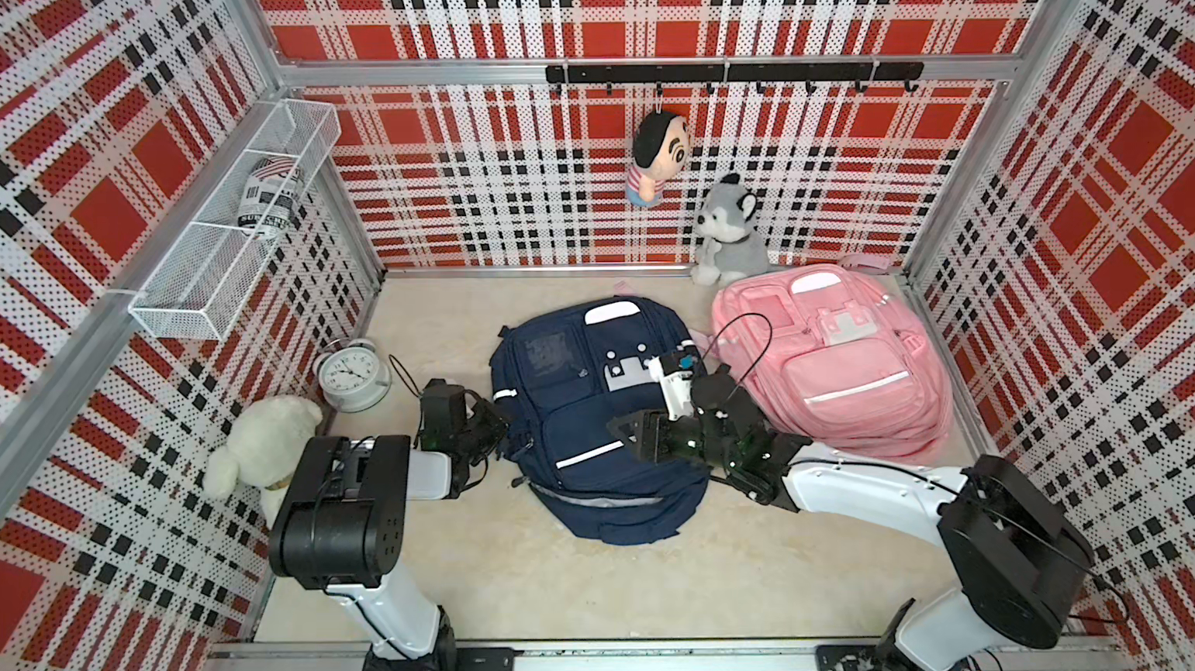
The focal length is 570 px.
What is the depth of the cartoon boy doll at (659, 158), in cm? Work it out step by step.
Real span ≈ 15.4 cm
Endpoints: (653, 205), (665, 112)
Apparent span = √((665 − 653)² + (205 − 112)²) = 94 px
Distance from the camera = focal length × real span / apparent span = 570 × 15.4 / 94 = 93.4 cm
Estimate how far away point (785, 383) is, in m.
0.99
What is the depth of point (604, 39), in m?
0.90
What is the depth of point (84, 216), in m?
0.59
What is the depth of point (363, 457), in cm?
55.4
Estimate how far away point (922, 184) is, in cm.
111.8
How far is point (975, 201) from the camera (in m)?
1.08
